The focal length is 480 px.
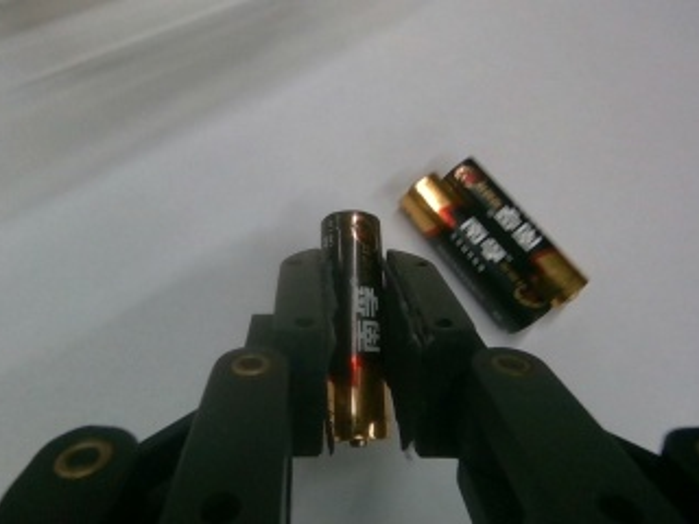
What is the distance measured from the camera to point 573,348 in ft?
0.480

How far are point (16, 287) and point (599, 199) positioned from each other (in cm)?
18.1

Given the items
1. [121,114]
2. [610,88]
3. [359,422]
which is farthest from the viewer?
[610,88]

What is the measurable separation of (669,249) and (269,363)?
0.160 m

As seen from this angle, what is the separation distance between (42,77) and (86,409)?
9.6 cm

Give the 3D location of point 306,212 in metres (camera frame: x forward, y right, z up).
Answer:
(0.138, -0.013, 0.014)

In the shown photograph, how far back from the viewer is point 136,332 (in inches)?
4.44

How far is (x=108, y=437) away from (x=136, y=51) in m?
0.127

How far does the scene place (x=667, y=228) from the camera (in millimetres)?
175

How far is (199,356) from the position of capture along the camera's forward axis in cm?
11.5

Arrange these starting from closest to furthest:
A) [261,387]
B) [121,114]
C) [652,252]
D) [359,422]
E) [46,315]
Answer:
[261,387] → [359,422] → [46,315] → [121,114] → [652,252]

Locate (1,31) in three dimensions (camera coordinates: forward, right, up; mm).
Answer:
(132, -104, 69)

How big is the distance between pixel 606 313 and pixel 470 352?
0.101 m

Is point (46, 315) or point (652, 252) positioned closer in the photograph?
point (46, 315)

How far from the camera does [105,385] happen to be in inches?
4.19

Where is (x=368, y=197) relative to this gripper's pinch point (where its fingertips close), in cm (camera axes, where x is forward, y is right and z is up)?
(3.2, 0.6, 2.7)

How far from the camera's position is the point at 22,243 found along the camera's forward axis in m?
0.112

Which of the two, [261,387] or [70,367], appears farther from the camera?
[70,367]

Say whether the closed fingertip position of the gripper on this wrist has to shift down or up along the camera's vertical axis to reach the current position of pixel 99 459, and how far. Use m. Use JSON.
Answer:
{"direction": "down", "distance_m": 0.017}

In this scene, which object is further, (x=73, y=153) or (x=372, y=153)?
(x=372, y=153)

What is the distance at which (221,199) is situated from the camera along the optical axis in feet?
0.433

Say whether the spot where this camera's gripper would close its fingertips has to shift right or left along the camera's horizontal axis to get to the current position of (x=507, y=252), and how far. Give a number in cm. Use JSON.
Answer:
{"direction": "right", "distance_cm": 4.4}

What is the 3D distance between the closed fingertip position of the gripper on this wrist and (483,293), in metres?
0.042

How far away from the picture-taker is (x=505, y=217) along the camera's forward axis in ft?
0.461

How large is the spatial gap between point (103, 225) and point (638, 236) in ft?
0.560

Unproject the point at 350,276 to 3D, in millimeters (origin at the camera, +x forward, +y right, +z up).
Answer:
(95, 0, -3)

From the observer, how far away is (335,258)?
97 millimetres
